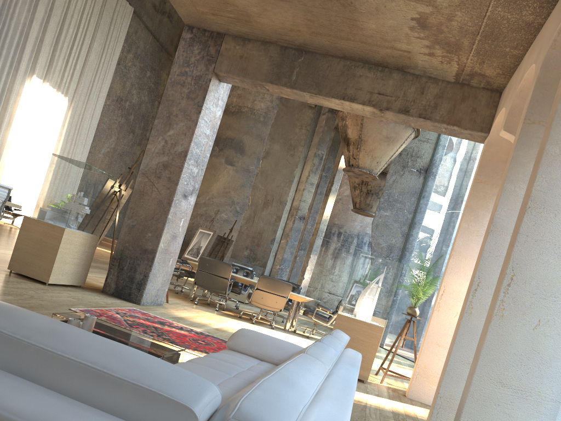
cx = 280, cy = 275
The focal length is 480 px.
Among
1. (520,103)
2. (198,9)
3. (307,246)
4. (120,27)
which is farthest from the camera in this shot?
(120,27)

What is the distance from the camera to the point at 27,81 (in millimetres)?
14166

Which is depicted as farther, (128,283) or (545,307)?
(128,283)

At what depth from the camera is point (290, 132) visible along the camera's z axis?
13.5 m

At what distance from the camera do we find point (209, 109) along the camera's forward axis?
674cm

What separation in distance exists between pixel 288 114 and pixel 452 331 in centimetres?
945

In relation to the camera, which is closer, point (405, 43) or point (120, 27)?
point (405, 43)

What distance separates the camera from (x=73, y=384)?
889mm

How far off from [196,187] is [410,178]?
22.9 feet

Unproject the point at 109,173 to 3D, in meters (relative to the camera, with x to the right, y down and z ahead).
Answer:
(-6.94, -4.14, 19.50)

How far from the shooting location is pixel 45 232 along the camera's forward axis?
581cm

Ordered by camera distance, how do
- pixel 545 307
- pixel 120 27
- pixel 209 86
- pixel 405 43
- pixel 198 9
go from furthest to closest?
pixel 120 27
pixel 209 86
pixel 198 9
pixel 405 43
pixel 545 307

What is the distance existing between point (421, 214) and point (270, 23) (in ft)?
61.7

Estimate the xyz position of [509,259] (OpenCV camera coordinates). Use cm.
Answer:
(143, -10, 301)

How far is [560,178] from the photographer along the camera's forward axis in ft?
9.76

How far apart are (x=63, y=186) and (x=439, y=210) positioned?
34918 mm

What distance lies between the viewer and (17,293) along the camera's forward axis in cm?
479

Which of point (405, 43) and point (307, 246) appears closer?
point (405, 43)

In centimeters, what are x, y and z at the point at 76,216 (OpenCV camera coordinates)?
(-1094, -318, 2580)

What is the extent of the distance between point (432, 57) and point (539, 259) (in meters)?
3.49

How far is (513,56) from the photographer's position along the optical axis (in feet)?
16.4

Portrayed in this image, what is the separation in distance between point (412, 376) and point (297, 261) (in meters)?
8.58

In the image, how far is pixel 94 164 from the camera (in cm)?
1844
